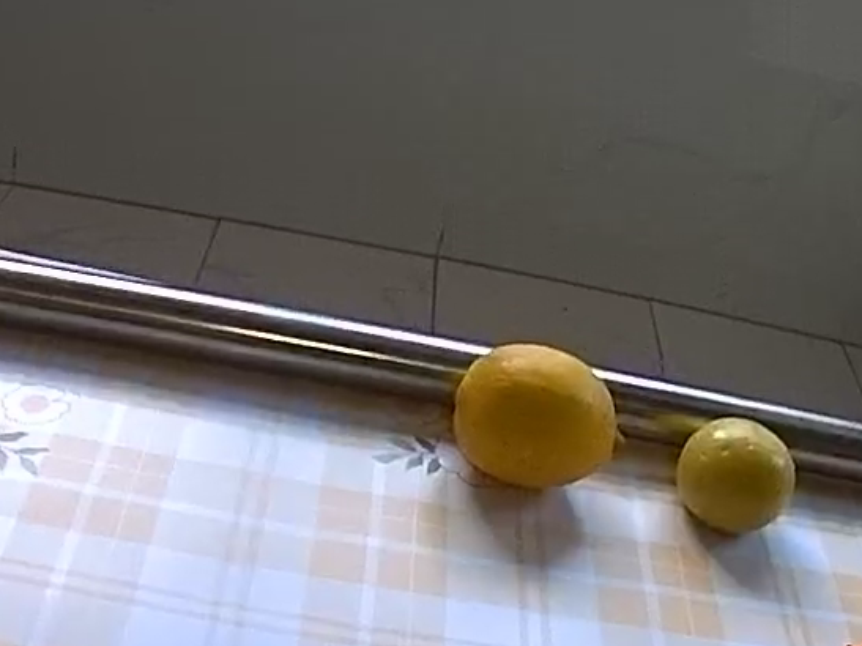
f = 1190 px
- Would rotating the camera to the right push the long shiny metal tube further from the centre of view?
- yes
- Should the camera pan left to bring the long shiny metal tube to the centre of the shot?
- yes
